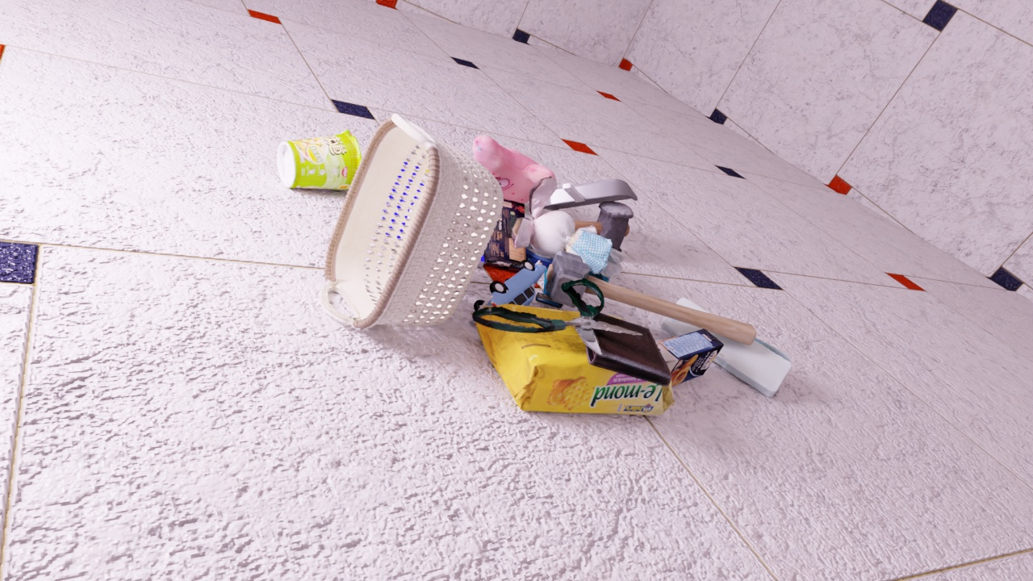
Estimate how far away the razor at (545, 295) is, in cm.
114.2
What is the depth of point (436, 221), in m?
1.163
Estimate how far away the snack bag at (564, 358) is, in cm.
93.5
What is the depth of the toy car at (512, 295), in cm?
102.5
